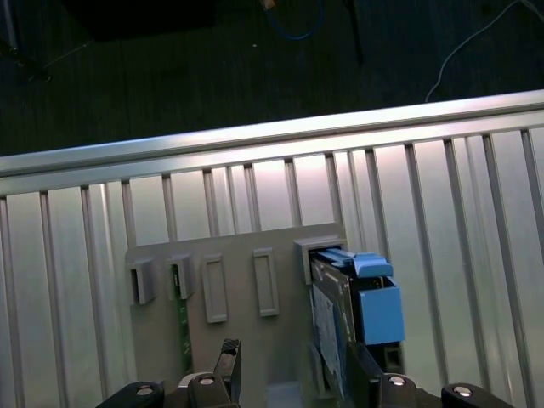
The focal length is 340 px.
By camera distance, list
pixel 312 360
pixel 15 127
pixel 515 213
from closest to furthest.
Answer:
pixel 312 360
pixel 515 213
pixel 15 127

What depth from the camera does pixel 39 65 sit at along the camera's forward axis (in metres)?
1.194

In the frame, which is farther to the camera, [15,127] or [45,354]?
[15,127]

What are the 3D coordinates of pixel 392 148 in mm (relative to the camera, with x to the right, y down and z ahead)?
(117, -58, 327)

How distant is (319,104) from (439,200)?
95.4 cm

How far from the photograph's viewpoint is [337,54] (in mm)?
1218

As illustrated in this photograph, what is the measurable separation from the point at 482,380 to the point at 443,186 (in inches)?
7.43

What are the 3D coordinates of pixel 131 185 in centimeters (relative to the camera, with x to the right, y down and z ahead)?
(-13.4, -2.1, 31.9)

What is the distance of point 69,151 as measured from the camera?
0.318 m

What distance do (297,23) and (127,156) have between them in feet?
3.674

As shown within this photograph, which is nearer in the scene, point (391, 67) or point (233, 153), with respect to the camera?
point (233, 153)

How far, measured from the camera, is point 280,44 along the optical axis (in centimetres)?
121.5

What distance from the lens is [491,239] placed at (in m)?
0.324

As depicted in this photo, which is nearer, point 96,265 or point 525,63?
point 96,265

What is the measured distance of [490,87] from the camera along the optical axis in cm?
122.7

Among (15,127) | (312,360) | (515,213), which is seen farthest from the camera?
(15,127)

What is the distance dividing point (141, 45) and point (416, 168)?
1.203 metres

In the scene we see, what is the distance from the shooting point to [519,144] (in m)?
0.330

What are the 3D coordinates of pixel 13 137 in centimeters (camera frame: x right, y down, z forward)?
(-92.3, -25.3, 118.3)

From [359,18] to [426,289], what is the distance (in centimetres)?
120.5

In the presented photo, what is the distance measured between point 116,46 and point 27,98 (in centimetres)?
36.9

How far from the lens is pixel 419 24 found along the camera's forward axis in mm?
1231

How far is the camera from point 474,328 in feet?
1.050
